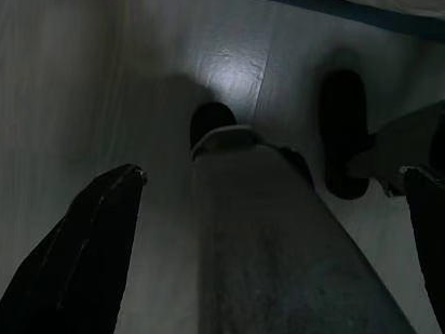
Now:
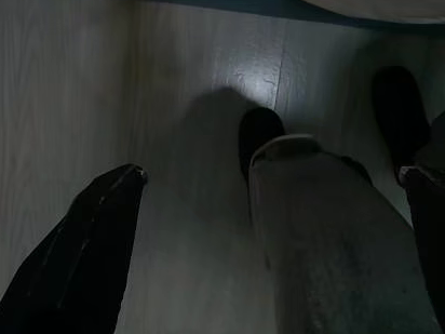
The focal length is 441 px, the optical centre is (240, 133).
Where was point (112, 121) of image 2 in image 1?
[89, 91]
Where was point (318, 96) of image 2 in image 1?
[303, 87]
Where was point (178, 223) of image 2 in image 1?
[149, 203]
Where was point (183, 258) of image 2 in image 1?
[150, 240]
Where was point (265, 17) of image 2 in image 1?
[258, 0]
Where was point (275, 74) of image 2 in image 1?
[263, 59]
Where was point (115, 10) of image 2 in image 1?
out of view
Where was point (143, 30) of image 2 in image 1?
out of view
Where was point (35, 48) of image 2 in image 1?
[12, 5]
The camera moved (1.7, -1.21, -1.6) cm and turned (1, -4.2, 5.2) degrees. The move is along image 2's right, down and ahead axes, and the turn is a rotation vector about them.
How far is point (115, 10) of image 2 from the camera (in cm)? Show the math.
Same point in image 1: out of view, so can't triangulate
Depth by eye: about 59.8 cm
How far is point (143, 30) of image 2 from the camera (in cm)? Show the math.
Same point in image 1: out of view, so can't triangulate
Depth by eye: about 60.3 cm
